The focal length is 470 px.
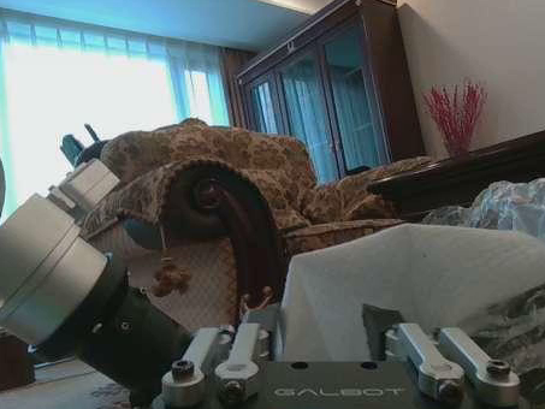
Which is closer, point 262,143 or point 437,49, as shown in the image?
point 262,143

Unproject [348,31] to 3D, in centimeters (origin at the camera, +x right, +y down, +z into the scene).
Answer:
(52.8, -119.6, 325.1)

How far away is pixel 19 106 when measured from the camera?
133.83 inches

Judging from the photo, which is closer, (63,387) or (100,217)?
(100,217)

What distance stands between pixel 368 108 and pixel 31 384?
249.2cm

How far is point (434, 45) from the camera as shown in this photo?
318.0cm

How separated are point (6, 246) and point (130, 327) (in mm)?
81

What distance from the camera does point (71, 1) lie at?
3.373 metres

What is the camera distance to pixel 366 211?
1716 millimetres

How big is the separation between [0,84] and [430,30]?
2988 mm

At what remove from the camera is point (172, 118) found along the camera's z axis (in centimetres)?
406.8

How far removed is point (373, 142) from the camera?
10.514 ft

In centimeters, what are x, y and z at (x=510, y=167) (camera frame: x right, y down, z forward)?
(38.0, -5.9, 72.8)

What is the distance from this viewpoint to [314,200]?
2.086m

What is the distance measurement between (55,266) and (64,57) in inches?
152.20

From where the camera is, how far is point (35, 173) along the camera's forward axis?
133.11 inches

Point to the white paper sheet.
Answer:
(402, 283)

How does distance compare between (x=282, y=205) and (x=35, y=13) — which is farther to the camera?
(x=35, y=13)
